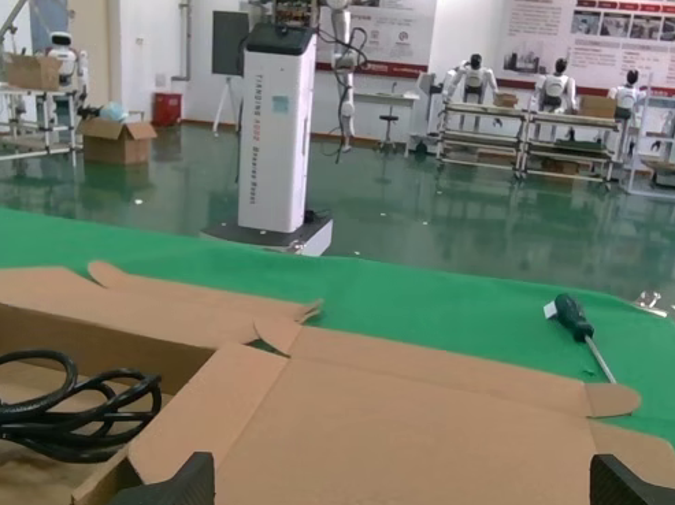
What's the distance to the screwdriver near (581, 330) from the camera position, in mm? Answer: 611 mm
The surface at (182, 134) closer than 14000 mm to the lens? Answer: yep
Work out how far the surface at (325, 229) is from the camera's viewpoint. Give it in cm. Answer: 284.8 cm
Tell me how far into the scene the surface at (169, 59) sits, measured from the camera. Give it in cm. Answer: 702.4 cm
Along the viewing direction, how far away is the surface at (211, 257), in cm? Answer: 78.8 cm
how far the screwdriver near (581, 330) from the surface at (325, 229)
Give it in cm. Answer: 227.4 cm
